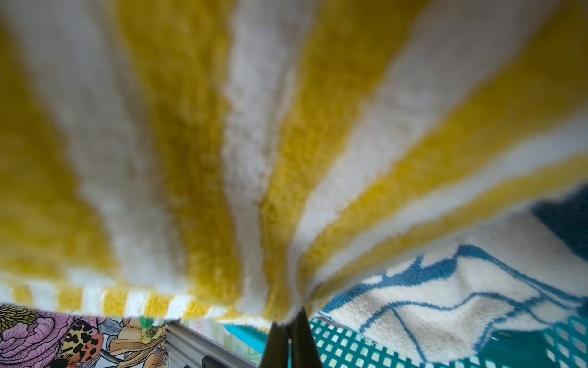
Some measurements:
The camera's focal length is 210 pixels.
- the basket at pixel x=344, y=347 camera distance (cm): 20.7
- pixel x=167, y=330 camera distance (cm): 59.5
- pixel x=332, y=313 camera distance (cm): 18.5
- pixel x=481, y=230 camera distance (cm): 13.5
